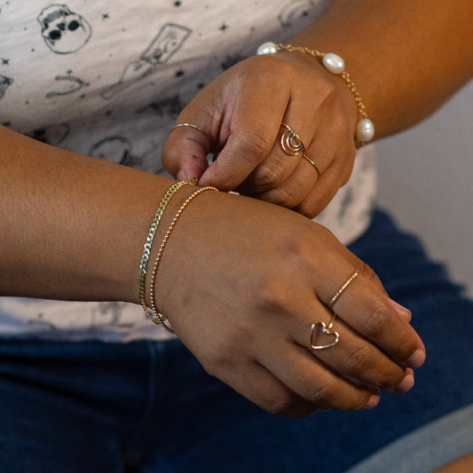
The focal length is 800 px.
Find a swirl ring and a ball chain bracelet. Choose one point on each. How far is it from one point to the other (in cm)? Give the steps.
Swirl ring: at (291, 142), depth ≈ 35.3 cm
Ball chain bracelet: at (153, 299), depth ≈ 34.1 cm
Offset in the image plane ≈ 9.0 cm
Depth offset = 35.3 - 34.1 = 1.2 cm
Distance = sqrt(offset in the image plane^2 + depth offset^2) = sqrt(9.0^2 + 1.2^2) = 9.1 cm
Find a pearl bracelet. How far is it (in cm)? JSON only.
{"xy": [337, 70], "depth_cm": 39.3}
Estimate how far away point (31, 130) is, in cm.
40.0
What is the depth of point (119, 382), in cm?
44.6
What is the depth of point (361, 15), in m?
0.428
